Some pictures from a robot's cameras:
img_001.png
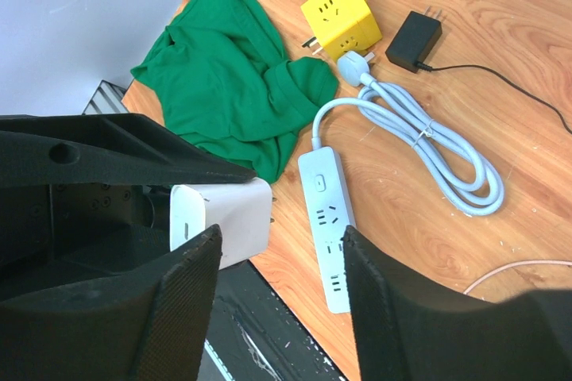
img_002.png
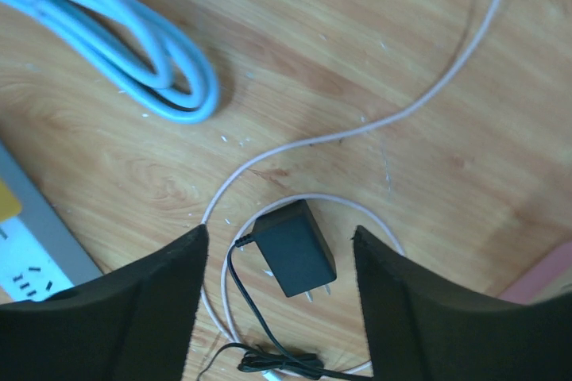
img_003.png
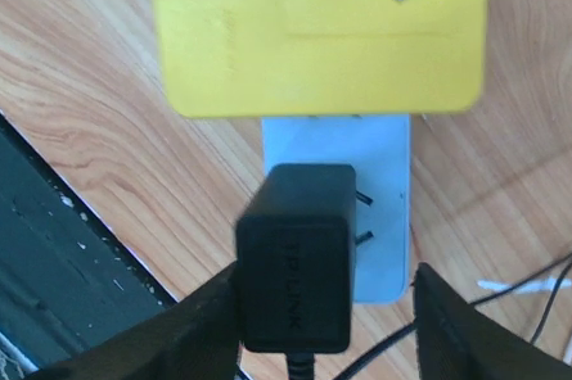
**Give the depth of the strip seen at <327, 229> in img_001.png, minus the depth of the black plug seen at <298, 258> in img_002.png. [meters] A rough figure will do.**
0.16

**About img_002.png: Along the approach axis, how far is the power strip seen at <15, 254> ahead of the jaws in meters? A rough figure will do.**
0.02

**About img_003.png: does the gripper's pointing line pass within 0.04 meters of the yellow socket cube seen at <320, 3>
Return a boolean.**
false

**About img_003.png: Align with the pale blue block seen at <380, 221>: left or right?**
right

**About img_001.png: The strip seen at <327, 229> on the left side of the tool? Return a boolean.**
false

